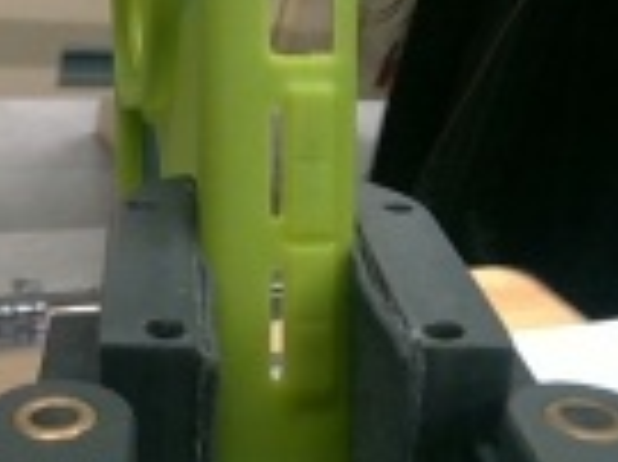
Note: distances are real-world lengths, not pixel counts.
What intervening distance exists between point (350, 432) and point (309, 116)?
0.030 metres

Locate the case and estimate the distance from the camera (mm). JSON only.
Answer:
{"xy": [267, 2], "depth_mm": 90}

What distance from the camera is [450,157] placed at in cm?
166.8

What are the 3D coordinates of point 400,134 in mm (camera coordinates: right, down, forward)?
(147, -163, 1712)

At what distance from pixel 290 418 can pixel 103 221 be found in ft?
6.229

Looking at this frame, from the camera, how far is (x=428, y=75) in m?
1.650

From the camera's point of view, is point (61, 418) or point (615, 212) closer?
point (61, 418)

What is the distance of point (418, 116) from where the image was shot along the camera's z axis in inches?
66.67

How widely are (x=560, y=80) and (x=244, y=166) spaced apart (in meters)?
1.644

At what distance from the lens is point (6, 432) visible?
2.72 inches

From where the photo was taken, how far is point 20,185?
199.3 centimetres

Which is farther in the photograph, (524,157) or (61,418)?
(524,157)

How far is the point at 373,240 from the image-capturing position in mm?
96

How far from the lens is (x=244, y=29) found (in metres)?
0.090

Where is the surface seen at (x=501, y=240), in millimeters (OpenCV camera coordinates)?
(324, 15, 1792)

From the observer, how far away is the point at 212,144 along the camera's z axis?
9.1cm

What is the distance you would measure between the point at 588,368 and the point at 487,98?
40.80 inches

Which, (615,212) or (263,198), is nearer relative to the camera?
(263,198)
